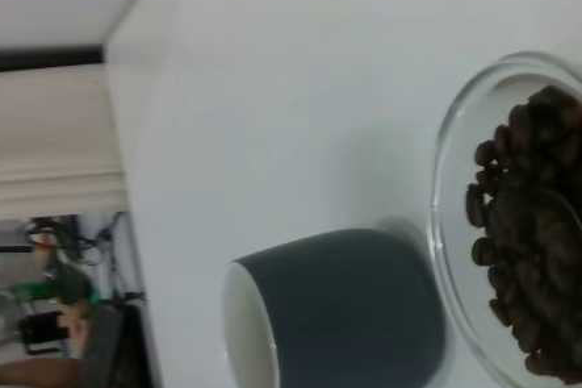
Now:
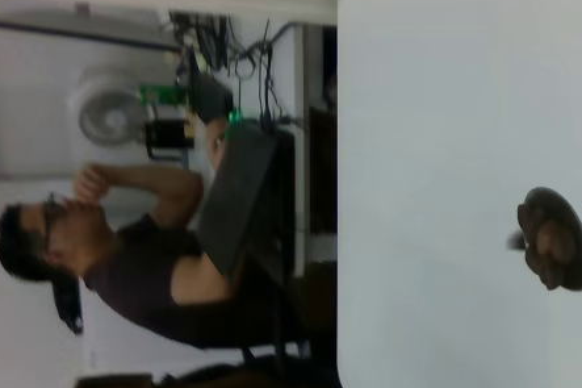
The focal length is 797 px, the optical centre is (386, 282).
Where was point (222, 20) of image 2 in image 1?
[72, 217]
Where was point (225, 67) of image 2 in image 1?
[80, 257]
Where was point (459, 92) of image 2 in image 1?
[204, 254]
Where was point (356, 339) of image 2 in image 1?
out of view
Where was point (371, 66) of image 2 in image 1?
[156, 242]
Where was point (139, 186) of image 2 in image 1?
[17, 383]
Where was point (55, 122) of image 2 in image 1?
out of view
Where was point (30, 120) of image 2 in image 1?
out of view
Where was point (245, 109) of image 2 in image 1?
[101, 293]
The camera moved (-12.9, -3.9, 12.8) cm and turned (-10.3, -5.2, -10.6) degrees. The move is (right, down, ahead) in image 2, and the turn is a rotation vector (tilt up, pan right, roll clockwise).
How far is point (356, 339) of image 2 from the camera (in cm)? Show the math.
Same point in image 1: out of view, so can't triangulate
Depth by eye ≈ 83.4 cm
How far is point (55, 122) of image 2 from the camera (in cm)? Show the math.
Same point in image 1: out of view, so can't triangulate
Depth by eye ≈ 258.4 cm
